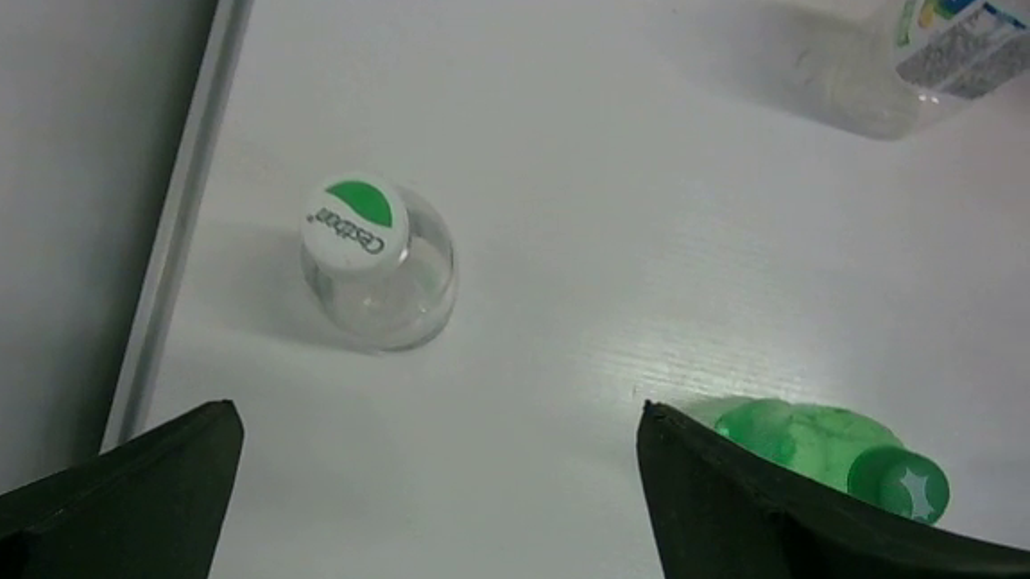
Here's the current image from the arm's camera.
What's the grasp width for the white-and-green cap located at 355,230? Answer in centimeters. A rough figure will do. Maybe 3cm.
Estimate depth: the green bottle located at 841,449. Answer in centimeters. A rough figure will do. Maybe 29cm.
